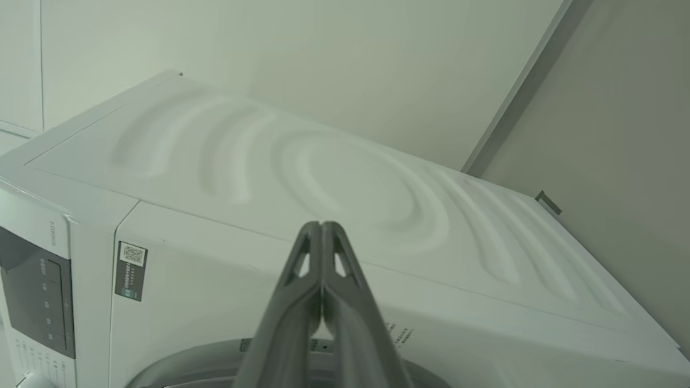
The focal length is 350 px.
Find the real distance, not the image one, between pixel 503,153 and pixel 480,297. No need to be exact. 26 inches.
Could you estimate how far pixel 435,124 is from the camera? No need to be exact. 37 inches.
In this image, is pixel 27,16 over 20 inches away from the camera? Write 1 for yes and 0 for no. 1
